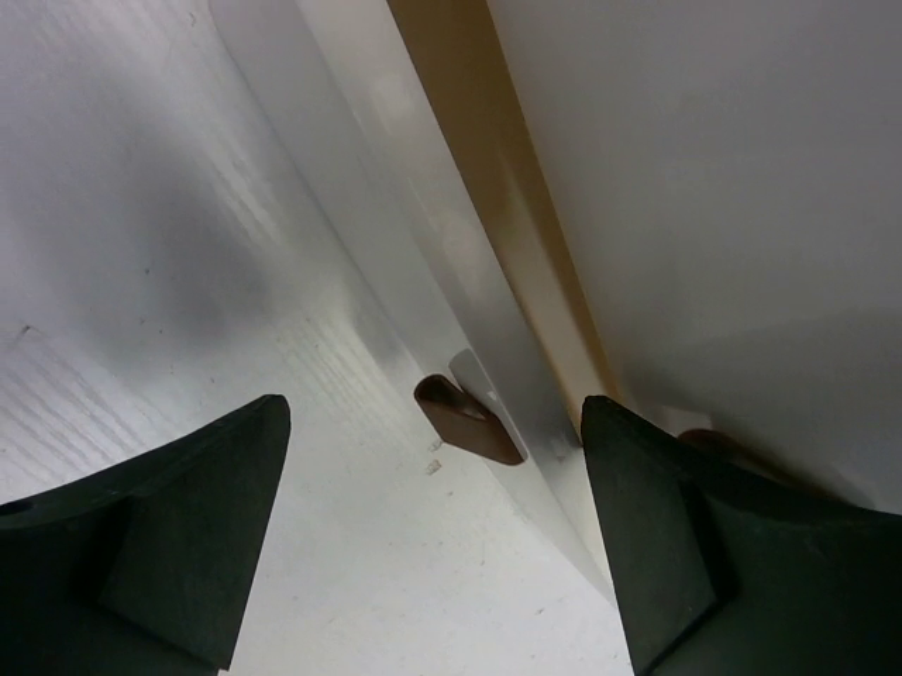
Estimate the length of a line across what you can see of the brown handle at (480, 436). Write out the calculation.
Actual span ≈ 3.8 cm
Opposite edges: (417, 385), (515, 465)
Span in pixels = sqrt((515 - 417)^2 + (465 - 385)^2) = 127 px
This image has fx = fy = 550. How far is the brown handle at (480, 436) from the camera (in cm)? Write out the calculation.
Depth = focal length * actual span / span in pixels = 550 * 3.8 / 127 = 16.5 cm
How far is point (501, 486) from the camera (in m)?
0.24
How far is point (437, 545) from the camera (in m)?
0.24
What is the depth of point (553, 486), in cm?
14.7
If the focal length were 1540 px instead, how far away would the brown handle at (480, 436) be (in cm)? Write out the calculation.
Depth = focal length * actual span / span in pixels = 1540 * 3.8 / 127 = 46.1 cm
